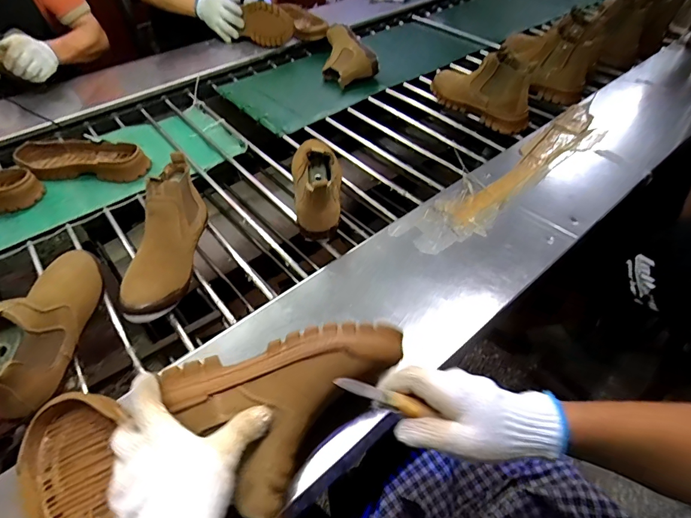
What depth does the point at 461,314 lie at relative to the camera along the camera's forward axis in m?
0.58

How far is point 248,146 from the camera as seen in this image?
0.95 m

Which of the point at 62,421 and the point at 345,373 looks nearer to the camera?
the point at 345,373

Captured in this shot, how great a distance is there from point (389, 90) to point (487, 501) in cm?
96.8

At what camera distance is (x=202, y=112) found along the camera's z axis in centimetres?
108.0

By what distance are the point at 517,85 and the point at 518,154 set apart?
0.16m

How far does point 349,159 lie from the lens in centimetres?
91.9

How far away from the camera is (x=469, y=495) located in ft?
1.74

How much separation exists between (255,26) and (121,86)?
45.9 centimetres

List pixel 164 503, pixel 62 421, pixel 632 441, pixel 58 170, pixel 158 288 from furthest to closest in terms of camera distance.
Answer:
pixel 58 170, pixel 158 288, pixel 62 421, pixel 632 441, pixel 164 503

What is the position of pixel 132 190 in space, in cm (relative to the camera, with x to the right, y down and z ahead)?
(-44.9, -14.5, 83.8)

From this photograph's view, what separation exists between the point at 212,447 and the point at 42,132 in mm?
991

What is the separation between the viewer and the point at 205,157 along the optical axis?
946mm

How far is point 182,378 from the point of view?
1.372 ft

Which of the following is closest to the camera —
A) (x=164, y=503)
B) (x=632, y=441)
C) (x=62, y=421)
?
(x=164, y=503)

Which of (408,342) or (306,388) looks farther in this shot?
(408,342)

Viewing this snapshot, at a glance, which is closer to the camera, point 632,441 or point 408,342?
point 632,441

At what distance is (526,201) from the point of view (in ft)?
2.47

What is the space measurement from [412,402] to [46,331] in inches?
18.44

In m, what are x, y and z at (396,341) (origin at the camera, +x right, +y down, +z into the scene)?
(0.057, 0.093, 0.445)

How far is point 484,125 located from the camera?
966 mm

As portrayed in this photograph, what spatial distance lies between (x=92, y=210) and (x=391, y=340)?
692mm

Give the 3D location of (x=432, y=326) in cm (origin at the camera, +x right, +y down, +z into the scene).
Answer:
(12.3, 9.6, 56.6)
